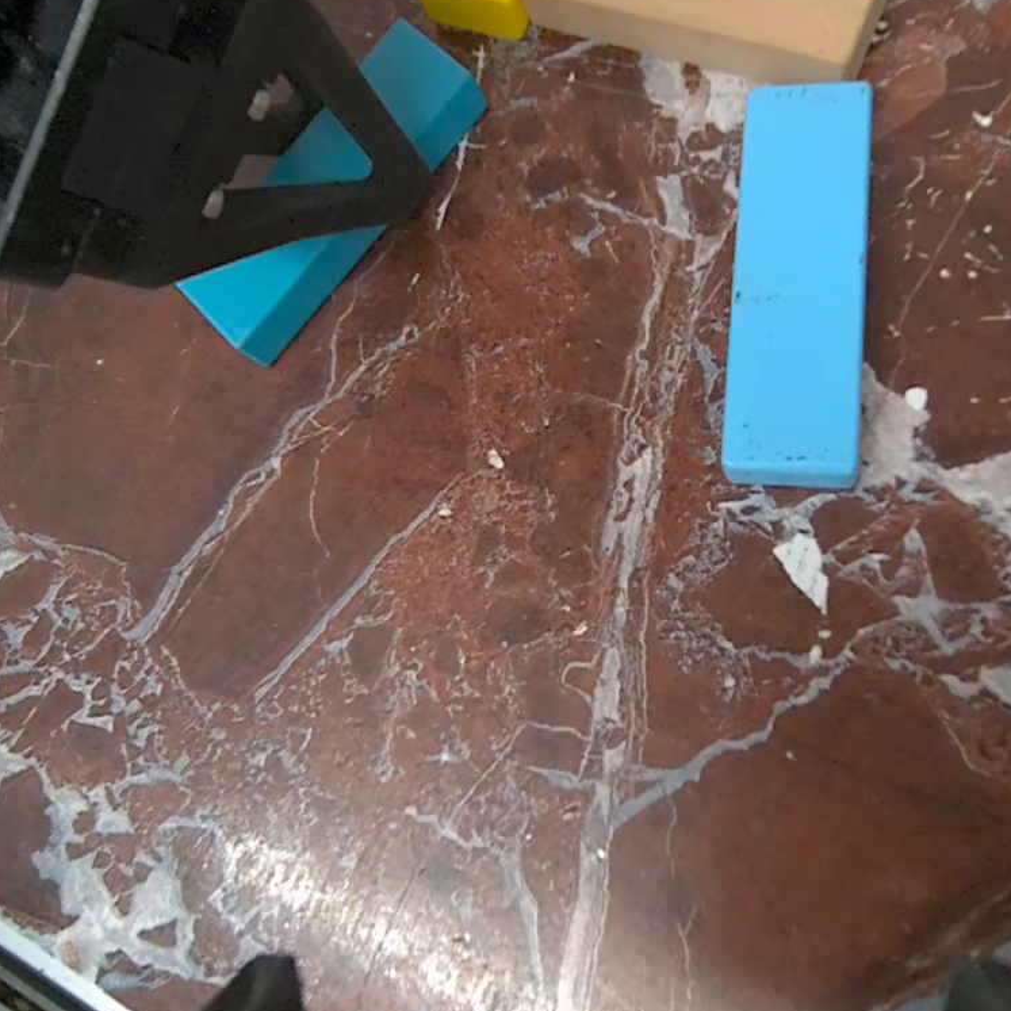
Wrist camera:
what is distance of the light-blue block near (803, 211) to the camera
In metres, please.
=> 0.207 metres
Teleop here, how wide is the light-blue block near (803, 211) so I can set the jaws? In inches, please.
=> 1.1 inches
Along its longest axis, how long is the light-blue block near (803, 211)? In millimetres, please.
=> 89 millimetres
